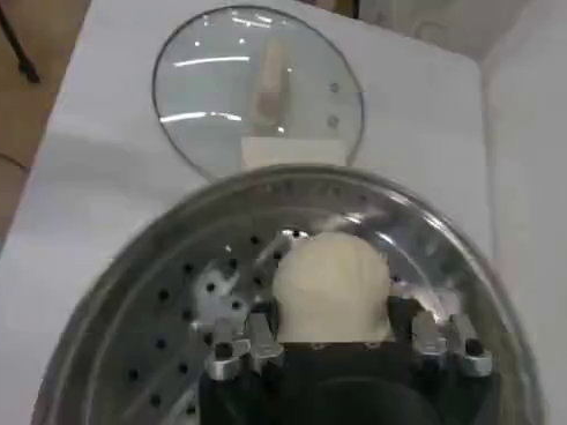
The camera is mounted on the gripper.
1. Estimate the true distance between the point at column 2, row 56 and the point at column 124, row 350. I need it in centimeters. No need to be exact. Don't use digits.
One hundred thirty-seven centimetres.
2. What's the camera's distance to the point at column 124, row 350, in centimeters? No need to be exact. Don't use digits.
Twenty-six centimetres.
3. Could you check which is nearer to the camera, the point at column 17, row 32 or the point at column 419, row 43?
The point at column 419, row 43.
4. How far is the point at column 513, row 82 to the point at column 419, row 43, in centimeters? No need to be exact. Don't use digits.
Seventeen centimetres.
